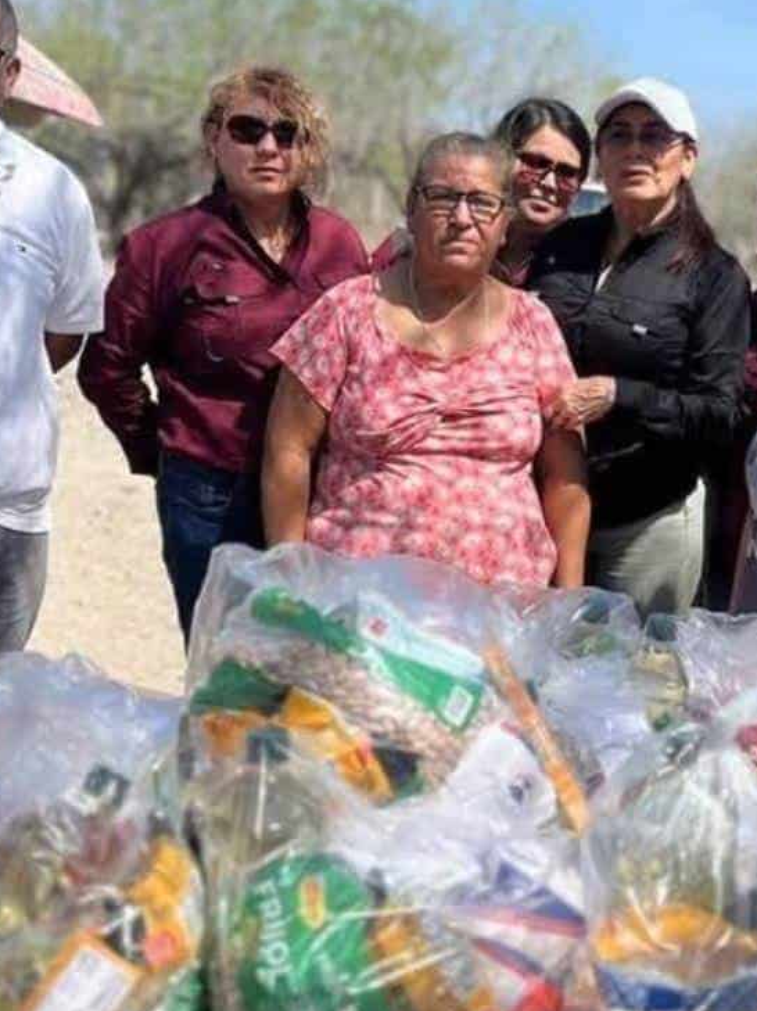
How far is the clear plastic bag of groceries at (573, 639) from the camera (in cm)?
258.7
